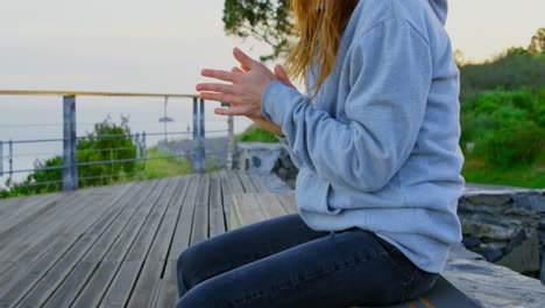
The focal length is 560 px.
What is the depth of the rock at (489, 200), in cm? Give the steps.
Edges: (460, 199), (512, 200)
Actual size ≈ 36.0 cm
Apparent size = √((512 − 460)² + (200 − 199)²) = 52 px
Depth = focal length × actual size ÷ apparent size = 560 × 36.0 ÷ 52 = 387.7 cm
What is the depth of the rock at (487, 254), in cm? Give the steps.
Edges: (475, 248), (500, 258)
Actual size ≈ 18.8 cm
Apparent size = √((500 − 475)² + (258 − 248)²) = 27 px
Depth = focal length × actual size ÷ apparent size = 560 × 18.8 ÷ 27 = 389.9 cm
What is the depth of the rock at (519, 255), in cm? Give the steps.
Edges: (497, 264), (535, 231)
Actual size ≈ 36.0 cm
Apparent size = √((535 − 497)² + (264 − 231)²) = 50 px
Depth = focal length × actual size ÷ apparent size = 560 × 36.0 ÷ 50 = 403.2 cm
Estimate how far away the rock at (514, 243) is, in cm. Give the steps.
Edges: (503, 254), (529, 229)
Actual size ≈ 25.7 cm
Apparent size = √((529 − 503)² + (254 − 229)²) = 36 px
Depth = focal length × actual size ÷ apparent size = 560 × 25.7 ÷ 36 = 399.8 cm
